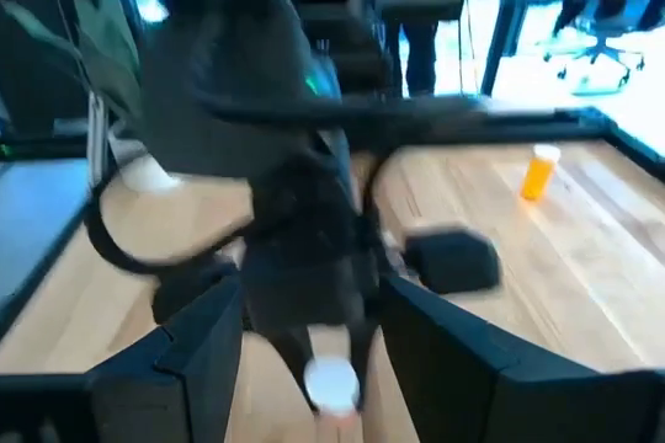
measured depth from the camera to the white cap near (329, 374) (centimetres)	20.7
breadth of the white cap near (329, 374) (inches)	1.1
